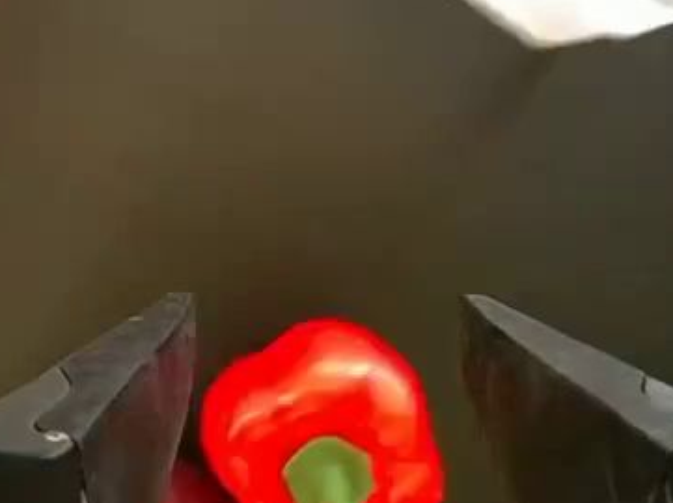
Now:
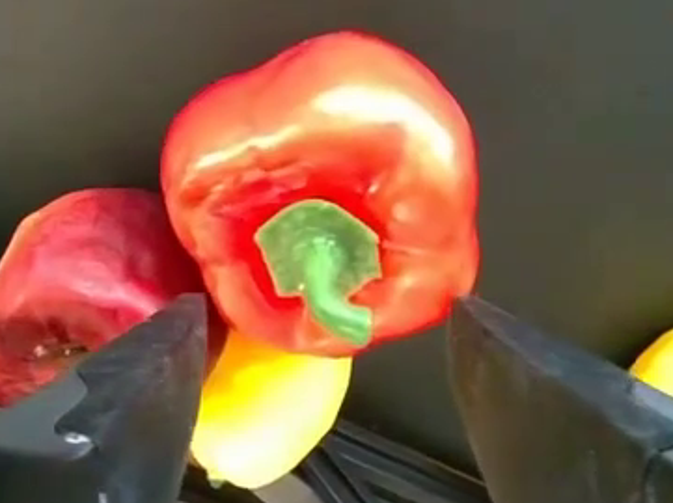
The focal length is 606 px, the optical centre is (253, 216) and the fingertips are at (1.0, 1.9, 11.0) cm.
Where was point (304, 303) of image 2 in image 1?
out of view
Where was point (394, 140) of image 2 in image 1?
[370, 388]
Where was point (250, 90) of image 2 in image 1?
[266, 363]
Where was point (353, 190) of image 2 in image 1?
[348, 427]
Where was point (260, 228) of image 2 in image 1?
[286, 464]
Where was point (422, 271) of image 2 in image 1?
[406, 480]
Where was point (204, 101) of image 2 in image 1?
[233, 373]
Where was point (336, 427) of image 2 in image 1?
out of view
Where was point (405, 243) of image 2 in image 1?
[390, 461]
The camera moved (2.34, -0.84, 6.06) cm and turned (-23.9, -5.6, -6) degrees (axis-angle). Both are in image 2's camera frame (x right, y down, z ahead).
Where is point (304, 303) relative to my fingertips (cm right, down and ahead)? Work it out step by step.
Match in image 1: out of view, so can't triangulate
Depth: about 13.8 cm
Right of the camera = (x - centre x) * depth / focal length = (304 - 253) * 13.8 / 606 = 1.2 cm
Down from the camera = (y - centre y) * depth / focal length = (303 - 216) * 13.8 / 606 = 2.0 cm
From the fingertips = (right, down, depth) - fingertips = (1.2, 2.0, 13.8) - (1.0, 1.9, 11.0) = (0.2, 0.1, 2.8) cm
Would the fingertips close on that exact spot? no
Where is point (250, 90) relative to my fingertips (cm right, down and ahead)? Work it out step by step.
Match in image 1: (266, 363)
Lens distortion: small
With the camera's turn undone = (266, 363) rotated by (23.9, 5.6, 6) degrees = (324, 110)
Parallax in x = 324 - 250 = 74 px
Pixels from centre = 324 - 253 = 71 px
Depth = (focal length * move right - pixels from centre * move ahead) / parallax = (606 * 2.34 - 71 * 6.06) / 74 = (1418.04 - 430.26) / 74 = 987.78 / 74 = 13.3 cm
Right of the camera = (x - centre x) * depth / focal length = (250 - 253) * 13.3 / 606 = -0.1 cm
Down from the camera = (y - centre y) * depth / focal length = (90 - 216) * 13.3 / 606 = -2.8 cm
From the fingertips = (right, down, depth) - fingertips = (-0.1, -2.8, 13.3) - (1.0, 1.9, 11.0) = (-1.1, -4.7, 2.3) cm
Would the fingertips close on that exact spot? no
